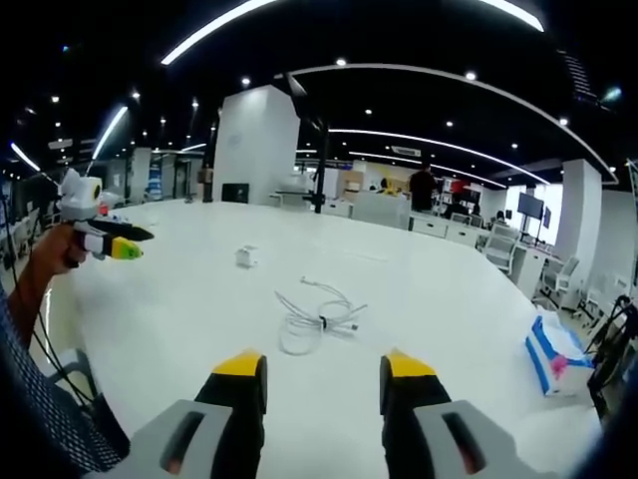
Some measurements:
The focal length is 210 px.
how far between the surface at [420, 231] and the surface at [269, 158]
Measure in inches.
The 3D distance between the surface at [420, 231] and the surface at [269, 158] comes to 90.8 in.
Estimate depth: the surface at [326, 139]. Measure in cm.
The estimated depth of the surface at [326, 139] from the camera is 111.0 cm.
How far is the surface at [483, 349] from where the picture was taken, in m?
The estimated depth of the surface at [483, 349] from the camera is 0.206 m.
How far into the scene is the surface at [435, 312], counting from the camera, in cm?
Looking through the camera, the surface at [435, 312] is about 30.2 cm away.
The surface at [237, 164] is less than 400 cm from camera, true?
yep
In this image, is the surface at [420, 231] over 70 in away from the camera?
yep
